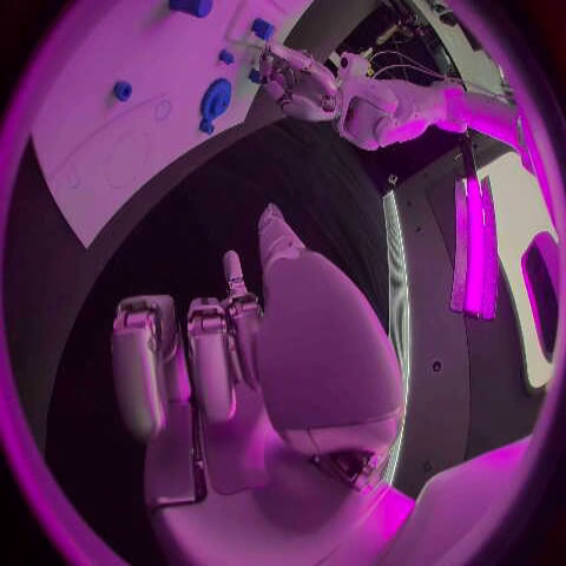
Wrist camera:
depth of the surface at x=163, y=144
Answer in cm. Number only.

15.3

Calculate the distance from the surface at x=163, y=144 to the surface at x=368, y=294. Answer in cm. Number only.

138.5

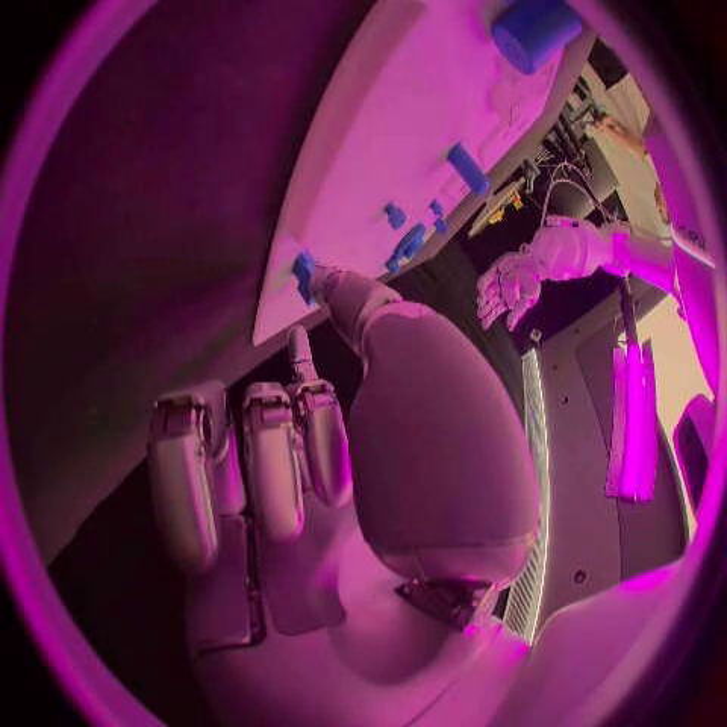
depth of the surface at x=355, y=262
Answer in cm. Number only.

21.5

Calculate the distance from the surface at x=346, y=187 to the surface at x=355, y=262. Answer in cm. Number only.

12.8

